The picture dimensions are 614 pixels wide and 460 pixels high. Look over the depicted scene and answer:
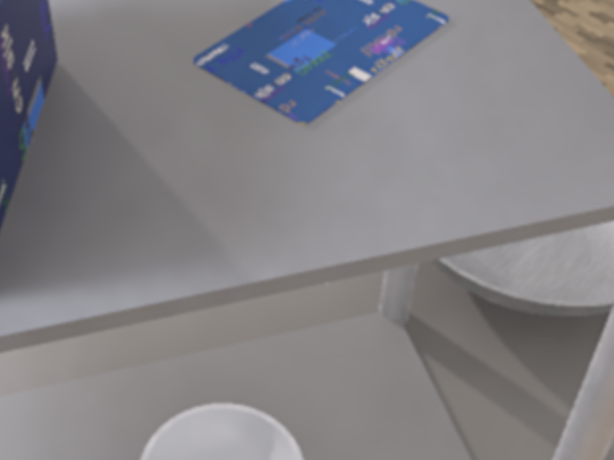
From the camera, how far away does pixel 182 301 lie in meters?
0.289

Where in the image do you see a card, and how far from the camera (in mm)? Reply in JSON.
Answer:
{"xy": [320, 44], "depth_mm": 375}

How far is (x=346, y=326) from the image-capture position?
0.617 meters

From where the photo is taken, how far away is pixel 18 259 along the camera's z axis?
29.5cm

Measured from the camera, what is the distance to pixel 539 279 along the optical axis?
656 millimetres

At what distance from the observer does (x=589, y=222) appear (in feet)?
1.063

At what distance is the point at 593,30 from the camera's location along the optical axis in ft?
6.632

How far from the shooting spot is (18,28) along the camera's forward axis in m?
0.310
